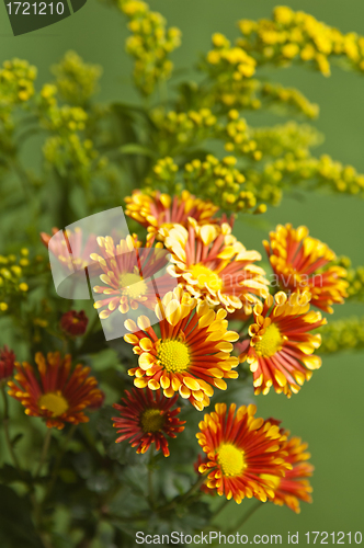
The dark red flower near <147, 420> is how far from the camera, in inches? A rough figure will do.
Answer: I'd estimate 11 in.
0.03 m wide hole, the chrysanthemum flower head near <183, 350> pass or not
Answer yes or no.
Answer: no
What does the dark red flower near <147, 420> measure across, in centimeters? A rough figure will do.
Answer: Close to 3 cm.
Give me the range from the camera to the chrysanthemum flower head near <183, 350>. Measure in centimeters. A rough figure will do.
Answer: Looks like 28 cm.
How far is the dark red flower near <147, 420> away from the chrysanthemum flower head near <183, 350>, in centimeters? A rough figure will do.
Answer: I get 4 cm.
